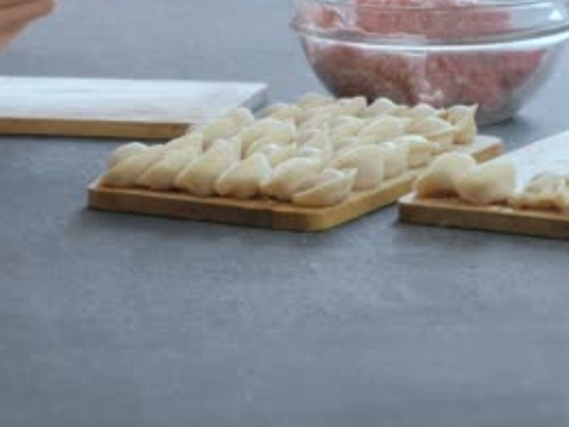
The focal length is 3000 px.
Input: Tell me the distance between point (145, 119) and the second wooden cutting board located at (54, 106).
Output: about 0.09 meters
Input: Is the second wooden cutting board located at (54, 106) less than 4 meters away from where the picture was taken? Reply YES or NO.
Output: YES
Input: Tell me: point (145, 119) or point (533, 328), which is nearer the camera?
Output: point (533, 328)
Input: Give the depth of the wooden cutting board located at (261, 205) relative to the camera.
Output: about 2.01 meters
